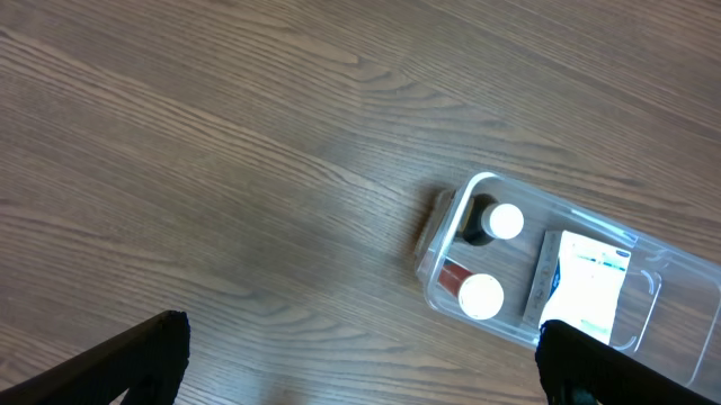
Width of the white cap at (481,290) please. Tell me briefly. Around 1.3in, I'd say.
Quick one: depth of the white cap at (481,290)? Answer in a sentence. The white cap at (481,290) sits about 10.8in away.
